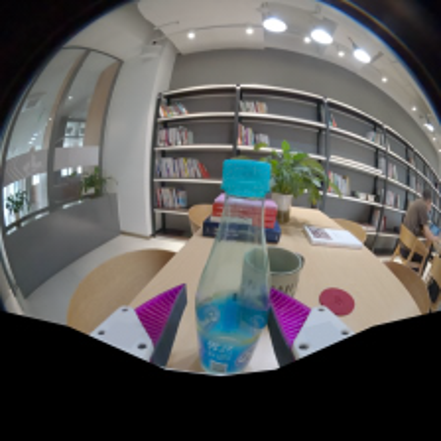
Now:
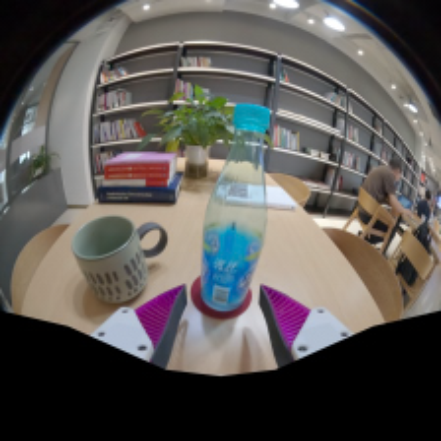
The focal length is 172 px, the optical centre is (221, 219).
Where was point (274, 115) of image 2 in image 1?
[328, 161]
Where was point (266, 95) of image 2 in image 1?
[318, 141]
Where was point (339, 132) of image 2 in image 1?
[381, 172]
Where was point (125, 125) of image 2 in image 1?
[188, 163]
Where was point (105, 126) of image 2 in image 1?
[168, 162]
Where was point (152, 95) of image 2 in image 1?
[214, 137]
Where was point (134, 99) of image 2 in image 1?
[196, 139]
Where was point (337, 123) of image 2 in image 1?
[379, 162]
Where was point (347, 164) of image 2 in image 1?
[389, 203]
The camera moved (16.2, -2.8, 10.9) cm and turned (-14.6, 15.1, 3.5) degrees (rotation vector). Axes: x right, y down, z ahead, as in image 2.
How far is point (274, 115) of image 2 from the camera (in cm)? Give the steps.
In image 1: (328, 161)
Lens distortion: too large to triangulate
Depth ≈ 149.7 cm
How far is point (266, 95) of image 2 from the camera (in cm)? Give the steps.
In image 1: (318, 141)
Lens distortion: too large to triangulate
Depth ≈ 160.4 cm
